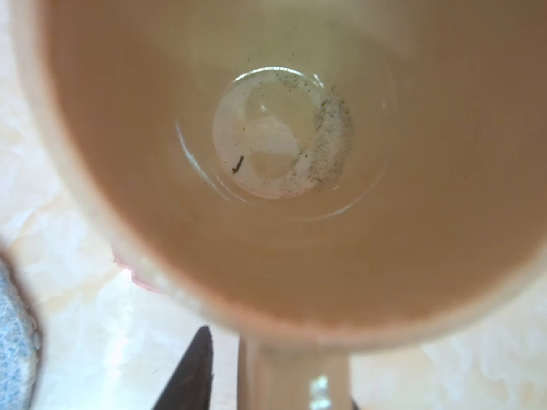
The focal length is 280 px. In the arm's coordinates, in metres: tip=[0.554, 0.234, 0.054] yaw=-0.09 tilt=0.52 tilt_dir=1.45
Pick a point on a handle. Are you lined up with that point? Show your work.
Handle: pixel (295, 401)
Going straight down, the gripper lands at: (247, 303)
Offset right in the picture ≈ 0.007 m
Offset up in the picture ≈ 0.013 m, ignoring height (the point only appears below the landing spot because of the viewpoint)
Picture right, in the arm's axes = (cos(yaw), sin(yaw)) = (cos(-0.09), sin(-0.09)) = (0.996, -0.090)
Picture up, in the arm's axes = (-sin(yaw), cos(yaw)) = (0.090, 0.996)
Move = offset right × picture right + offset up × picture up = 0.007 × (0.996, -0.090) + 0.013 × (0.090, 0.996) = (0.008, 0.012) m
New position = tip + move = (0.554, 0.234) + (0.008, 0.012) = (0.562, 0.246) m
Length of the move = √(0.008² + 0.012²) = 0.014 m
Lined up (within 0.02 m)? 0.014 < 0.02, so yes
